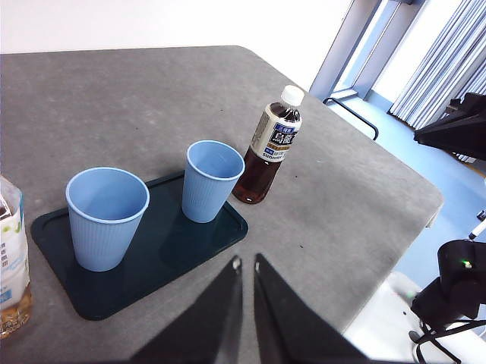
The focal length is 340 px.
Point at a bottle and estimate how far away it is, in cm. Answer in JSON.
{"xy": [281, 120], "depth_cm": 50.1}
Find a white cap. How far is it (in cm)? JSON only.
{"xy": [292, 95], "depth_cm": 49.2}
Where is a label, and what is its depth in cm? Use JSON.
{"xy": [274, 136], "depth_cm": 51.5}
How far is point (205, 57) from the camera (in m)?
1.018
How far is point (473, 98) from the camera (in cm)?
36.3
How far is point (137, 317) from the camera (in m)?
0.403
